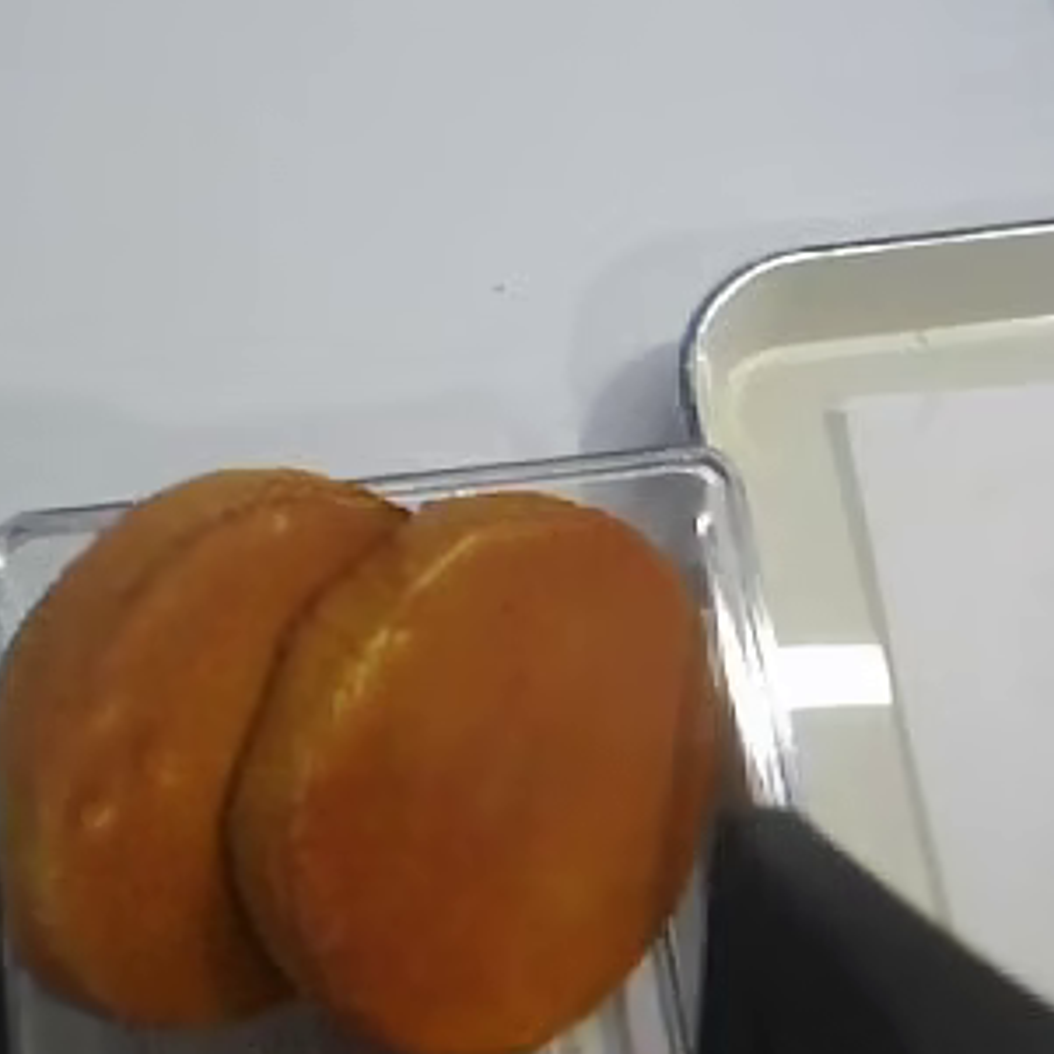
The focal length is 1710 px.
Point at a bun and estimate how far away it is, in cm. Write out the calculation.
Pixel: (131, 688)
Edge pixels: (100, 1011), (230, 473)
Apparent span = √((230 − 100)² + (1011 − 473)²) = 553 px
True span ≈ 8.6 cm
Depth = focal length × true span / apparent span = 1710 × 8.6 / 553 = 26.6 cm
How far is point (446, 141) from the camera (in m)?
0.378
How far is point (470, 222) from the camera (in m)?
0.371
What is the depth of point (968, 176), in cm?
37.6
